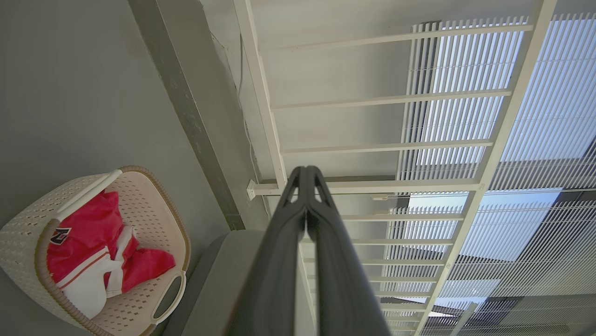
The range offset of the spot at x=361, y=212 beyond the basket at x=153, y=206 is 80.8 centimetres.
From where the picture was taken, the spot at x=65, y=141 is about 40.8 centimetres away.
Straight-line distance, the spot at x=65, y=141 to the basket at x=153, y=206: 19.9 centimetres.
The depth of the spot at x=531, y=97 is 87.6 centimetres.
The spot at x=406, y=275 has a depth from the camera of 133.3 centimetres.
